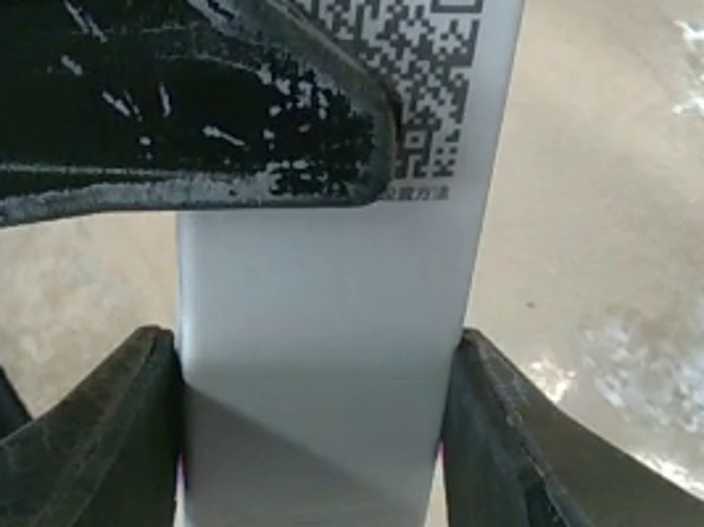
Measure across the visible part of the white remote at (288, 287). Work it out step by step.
Actual span ~ 3.3 cm
Endpoints: (179, 289), (467, 285)
Span in the image = sqrt((467 - 179)**2 + (289 - 285)**2) = 288 px
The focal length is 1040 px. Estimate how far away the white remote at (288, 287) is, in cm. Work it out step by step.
Depth = focal length * actual span / span in the image = 1040 * 3.3 / 288 = 11.9 cm
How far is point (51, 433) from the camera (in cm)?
10.3
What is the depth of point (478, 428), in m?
0.121
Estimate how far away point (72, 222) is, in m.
0.477
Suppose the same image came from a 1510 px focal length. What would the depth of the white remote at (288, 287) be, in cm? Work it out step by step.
Depth = focal length * actual span / span in the image = 1510 * 3.3 / 288 = 17.3 cm
